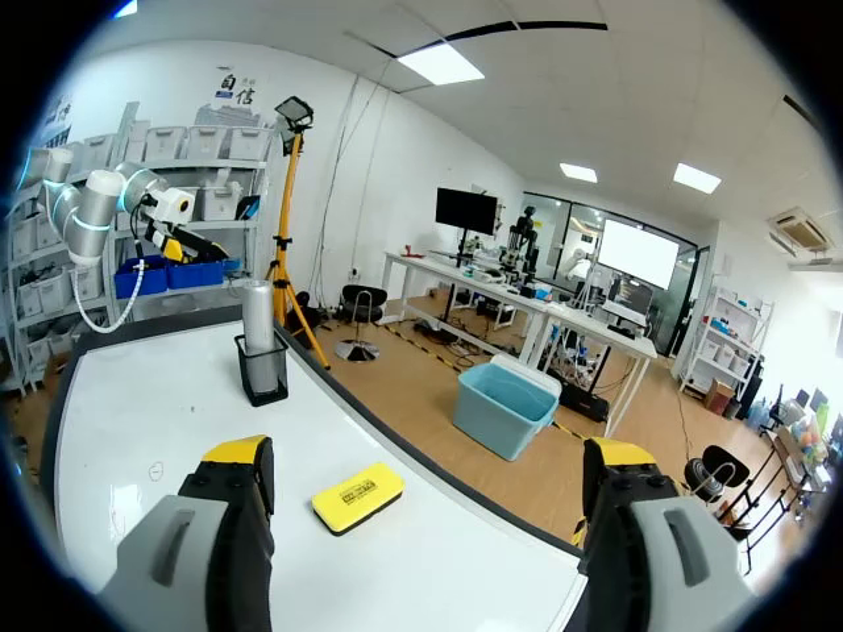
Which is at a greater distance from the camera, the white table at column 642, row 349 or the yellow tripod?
yellow tripod

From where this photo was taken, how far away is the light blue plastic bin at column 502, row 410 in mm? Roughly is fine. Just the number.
1318

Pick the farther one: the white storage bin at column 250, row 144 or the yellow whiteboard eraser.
white storage bin

